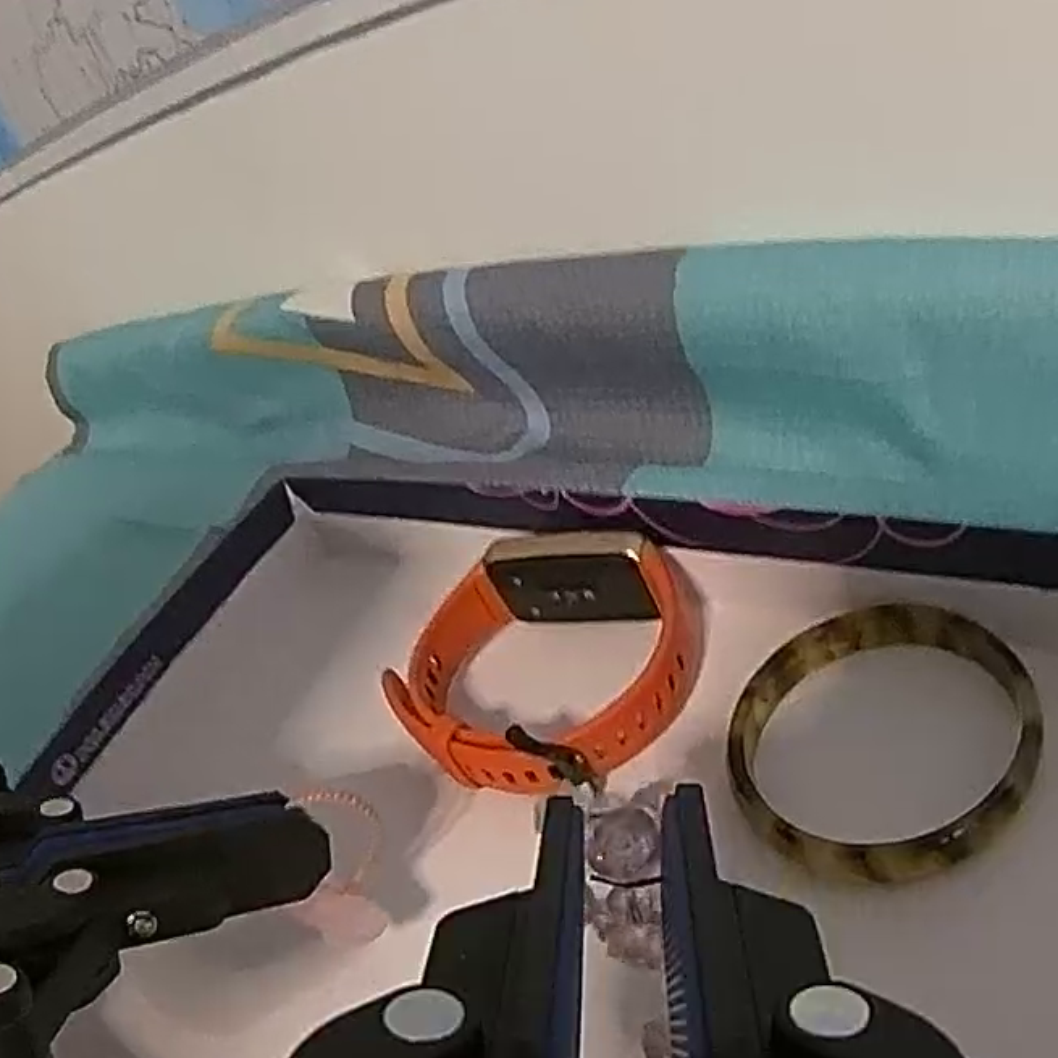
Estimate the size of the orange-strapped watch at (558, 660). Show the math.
True span ≈ 6.7 cm
Opposite edges: (455, 780), (657, 547)
Span in the image = sqrt((657 - 455)^2 + (780 - 547)^2) = 308 px
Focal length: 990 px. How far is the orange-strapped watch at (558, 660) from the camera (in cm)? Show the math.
Distance = focal length * true span / span in the image = 990 * 6.7 / 308 = 21.5 cm
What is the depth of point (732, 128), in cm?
24.9
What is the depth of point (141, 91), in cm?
34.7
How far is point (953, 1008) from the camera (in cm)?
14.5
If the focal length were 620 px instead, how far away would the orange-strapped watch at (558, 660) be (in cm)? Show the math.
Distance = focal length * true span / span in the image = 620 * 6.7 / 308 = 13.5 cm
